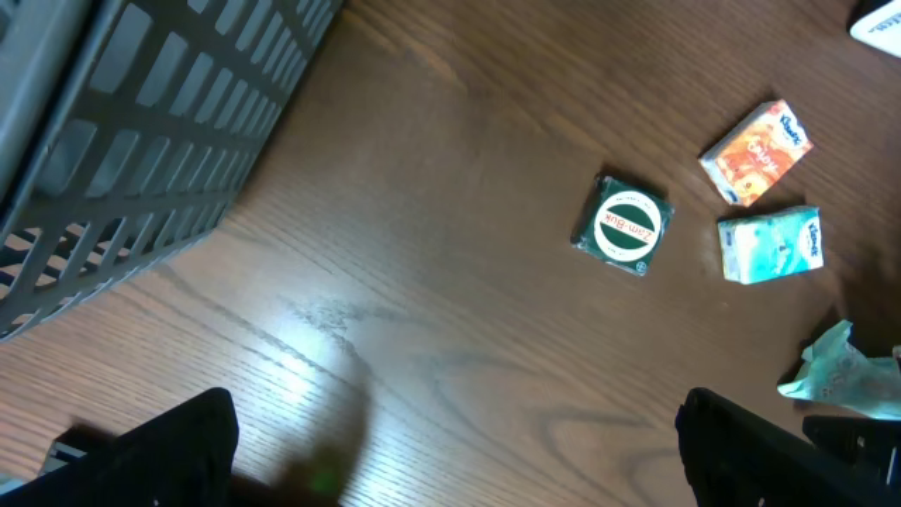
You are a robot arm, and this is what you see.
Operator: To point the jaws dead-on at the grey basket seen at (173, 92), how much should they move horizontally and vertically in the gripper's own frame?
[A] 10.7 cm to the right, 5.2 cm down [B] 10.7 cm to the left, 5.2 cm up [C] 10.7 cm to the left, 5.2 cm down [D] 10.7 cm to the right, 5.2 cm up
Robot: [B]
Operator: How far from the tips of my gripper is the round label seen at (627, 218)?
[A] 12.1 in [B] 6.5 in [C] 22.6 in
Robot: [A]
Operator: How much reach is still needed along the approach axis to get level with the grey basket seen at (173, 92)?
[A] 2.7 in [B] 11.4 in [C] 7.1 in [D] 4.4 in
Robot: [D]
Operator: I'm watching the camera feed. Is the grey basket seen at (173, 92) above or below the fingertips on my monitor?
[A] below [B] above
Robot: [B]
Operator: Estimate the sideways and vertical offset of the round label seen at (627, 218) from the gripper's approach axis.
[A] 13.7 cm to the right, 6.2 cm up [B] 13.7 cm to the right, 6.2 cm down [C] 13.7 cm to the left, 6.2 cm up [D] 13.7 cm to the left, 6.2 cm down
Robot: [B]
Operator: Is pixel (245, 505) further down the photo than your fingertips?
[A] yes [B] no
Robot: [A]
